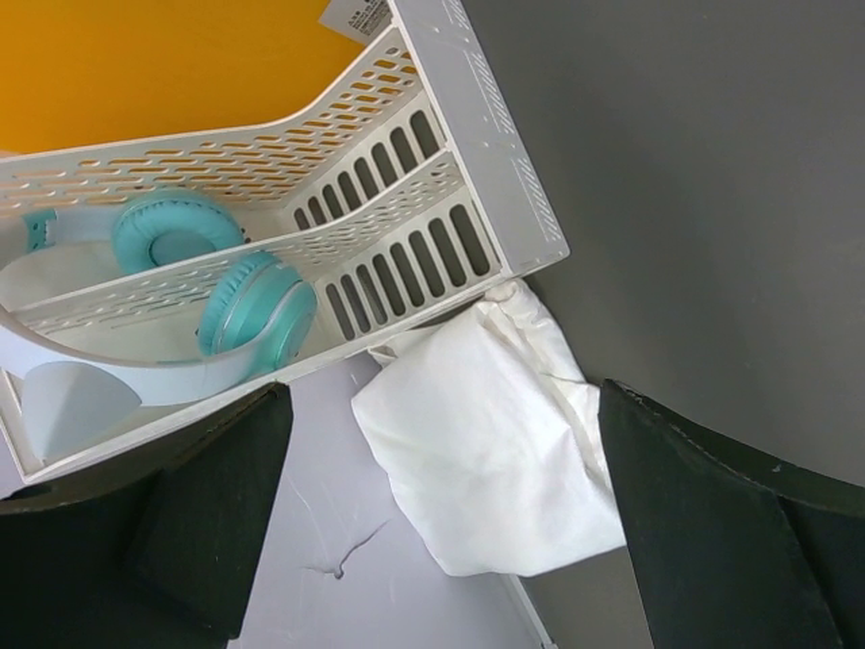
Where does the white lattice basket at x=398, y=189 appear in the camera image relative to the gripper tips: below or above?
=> The white lattice basket at x=398, y=189 appears above the gripper tips in the camera image.
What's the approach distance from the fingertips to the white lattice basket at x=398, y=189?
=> I'd say 20.5 centimeters.
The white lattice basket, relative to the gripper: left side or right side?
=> I'm going with left.
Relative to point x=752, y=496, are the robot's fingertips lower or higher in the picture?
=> The robot's fingertips are higher in the picture.
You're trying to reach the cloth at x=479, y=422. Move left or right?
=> I'd say right.
